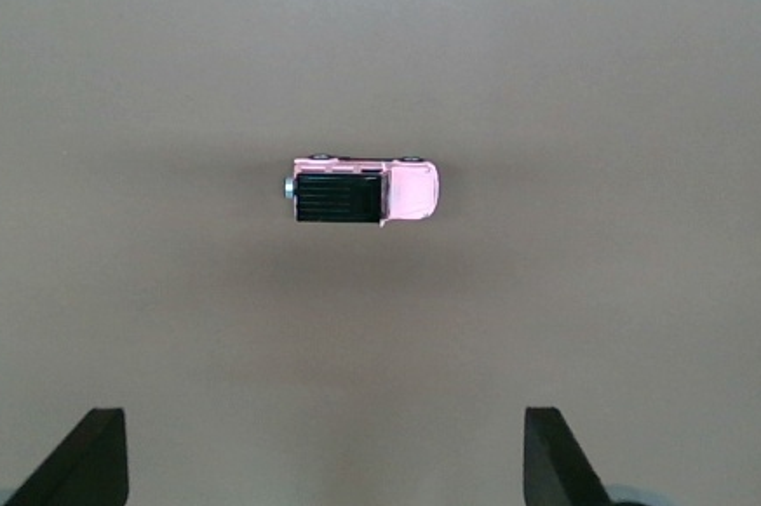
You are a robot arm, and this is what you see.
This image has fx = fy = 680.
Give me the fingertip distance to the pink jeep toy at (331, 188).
397 millimeters
